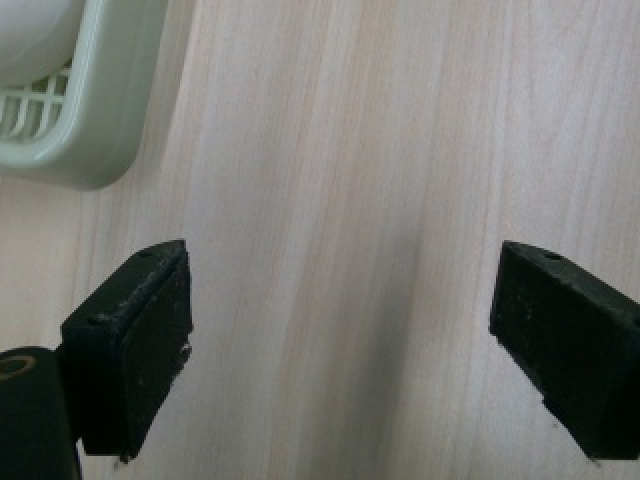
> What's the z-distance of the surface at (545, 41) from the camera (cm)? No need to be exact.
15 cm or so.
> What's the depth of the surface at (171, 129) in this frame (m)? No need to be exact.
Looks like 0.16 m.
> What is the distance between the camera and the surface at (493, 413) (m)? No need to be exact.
Maybe 0.14 m.
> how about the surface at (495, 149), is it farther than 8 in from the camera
no
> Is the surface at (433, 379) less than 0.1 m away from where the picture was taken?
no
